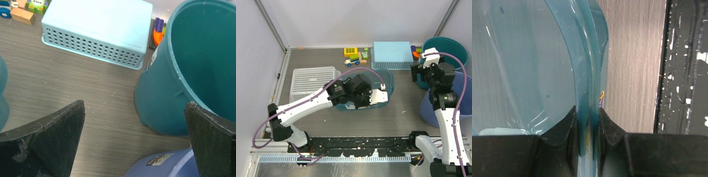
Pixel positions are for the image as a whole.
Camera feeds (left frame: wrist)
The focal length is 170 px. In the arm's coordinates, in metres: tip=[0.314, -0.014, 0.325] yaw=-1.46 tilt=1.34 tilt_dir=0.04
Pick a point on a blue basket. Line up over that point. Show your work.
Blue basket: at (99, 24)
Spot straight below the gripper: (97, 145)
Gap right in the image ≈ -0.035 m
Gap up in the image ≈ 0.286 m
Image right, in the arm's axes = (cos(yaw), sin(yaw)) = (cos(-1.46), sin(-1.46)) = (0.111, -0.994)
Image up, in the arm's axes = (-sin(yaw), cos(yaw)) = (0.994, 0.111)
Move = gap right * image right + gap up * image up = -0.035 * (0.111, -0.994) + 0.286 * (0.994, 0.111) = (0.280, 0.067) m
Goal = tip + move = (0.314, -0.014) + (0.280, 0.067) = (0.594, 0.053) m
Distance to move = sqrt(0.280^2 + 0.067^2) = 0.288 m
Lined up to begin with (within 0.02 m)? 0.288 >= 0.02, so no
